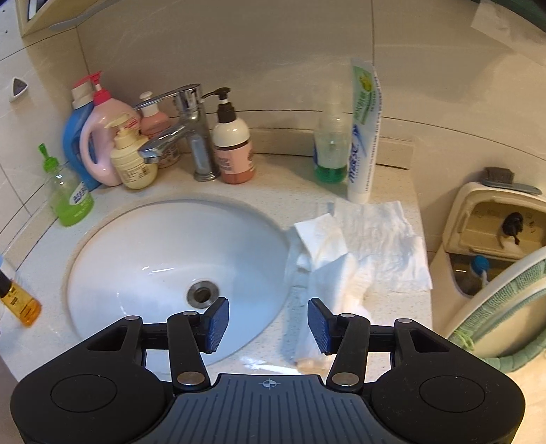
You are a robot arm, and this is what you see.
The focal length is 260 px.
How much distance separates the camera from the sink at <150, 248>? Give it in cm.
46.1cm
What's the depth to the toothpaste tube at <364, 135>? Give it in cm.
28.3cm
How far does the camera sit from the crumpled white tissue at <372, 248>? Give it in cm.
29.3cm
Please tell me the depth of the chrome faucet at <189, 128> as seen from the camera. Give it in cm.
35.2cm
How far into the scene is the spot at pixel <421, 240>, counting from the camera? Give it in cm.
27.8cm
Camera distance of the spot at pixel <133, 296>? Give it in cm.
42.3cm
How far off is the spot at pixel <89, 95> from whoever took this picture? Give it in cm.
39.0cm
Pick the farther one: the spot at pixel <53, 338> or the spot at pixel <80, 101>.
The spot at pixel <80, 101>
